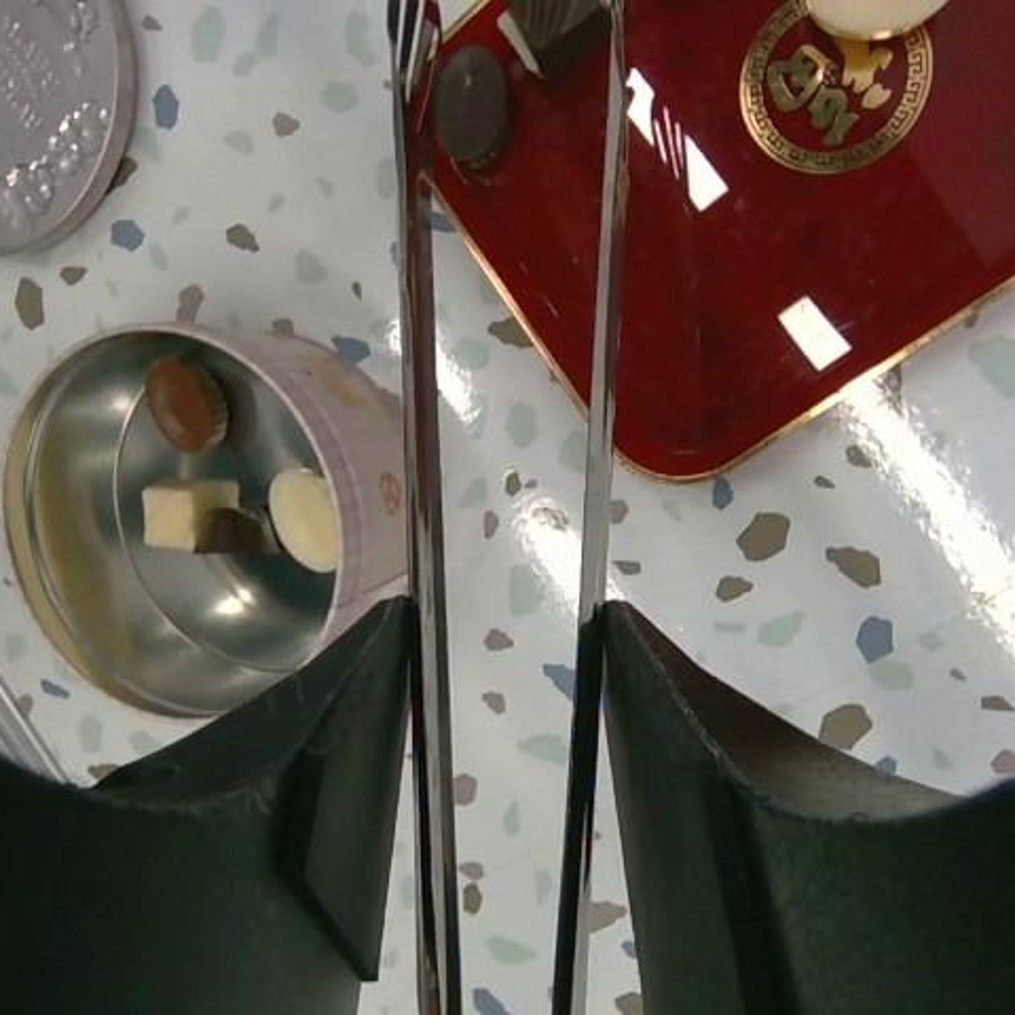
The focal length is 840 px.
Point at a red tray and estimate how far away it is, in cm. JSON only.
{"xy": [832, 199], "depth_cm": 25.8}
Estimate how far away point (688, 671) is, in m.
0.11
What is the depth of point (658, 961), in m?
0.09
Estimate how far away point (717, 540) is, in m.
0.29
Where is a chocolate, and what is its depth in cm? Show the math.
Position in the image: (470, 89)
Edges: (472, 47), (472, 168)
Size in the image = 168 - 47 = 121 px
Actual size ≈ 3.7 cm
Distance = focal length * actual size / size in the image = 840 * 3.7 / 121 = 25.7 cm
